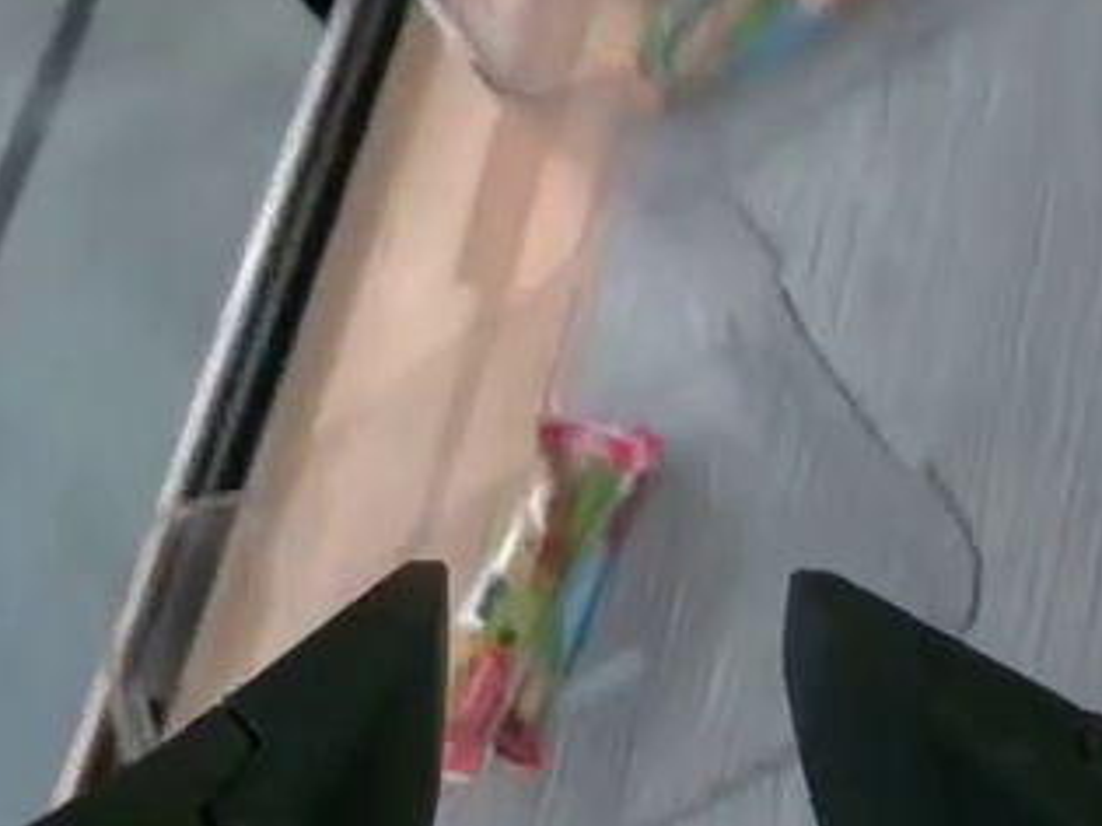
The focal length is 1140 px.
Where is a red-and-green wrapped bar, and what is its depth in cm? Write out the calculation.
Location: (533, 593)
Opposite edges: (467, 778), (597, 426)
Apparent size = sqrt((597 - 467)^2 + (778 - 426)^2) = 375 px
Real size: about 13.1 cm
Distance = focal length * real size / apparent size = 1140 * 13.1 / 375 = 39.8 cm
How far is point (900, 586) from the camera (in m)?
0.389
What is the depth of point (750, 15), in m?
0.456
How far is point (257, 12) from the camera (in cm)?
178.5
